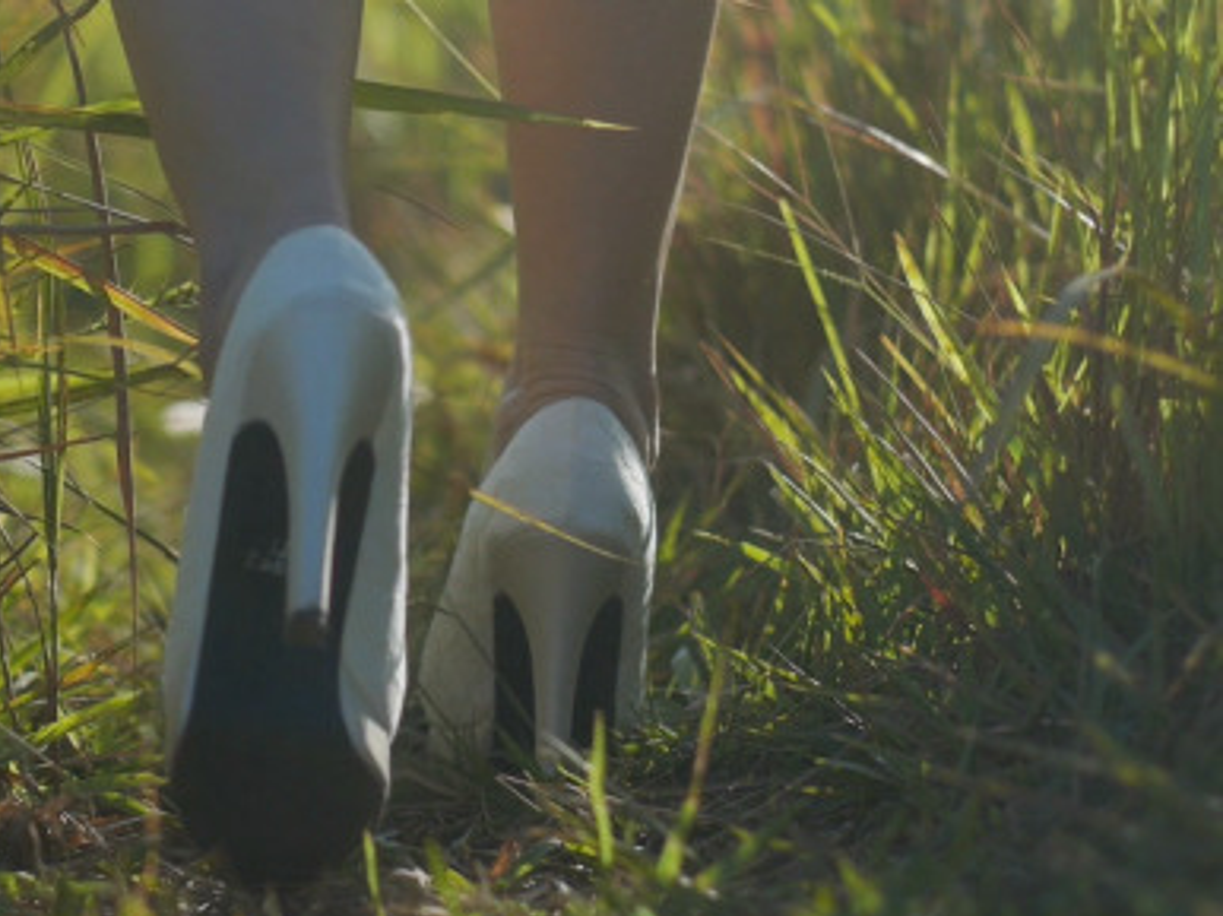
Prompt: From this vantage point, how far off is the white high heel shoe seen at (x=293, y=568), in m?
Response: 1.30

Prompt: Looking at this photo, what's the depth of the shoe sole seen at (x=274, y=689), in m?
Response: 1.33

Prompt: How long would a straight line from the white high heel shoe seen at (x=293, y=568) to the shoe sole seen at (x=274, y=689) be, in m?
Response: 0.05

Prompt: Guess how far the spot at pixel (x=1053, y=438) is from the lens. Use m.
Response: 1.44

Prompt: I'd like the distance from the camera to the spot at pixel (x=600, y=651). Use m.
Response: 1.54

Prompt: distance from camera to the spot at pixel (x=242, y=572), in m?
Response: 1.35

